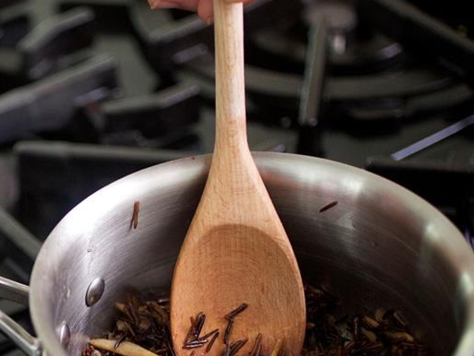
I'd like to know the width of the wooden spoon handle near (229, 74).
0.5 inches
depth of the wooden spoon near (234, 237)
28.8 inches
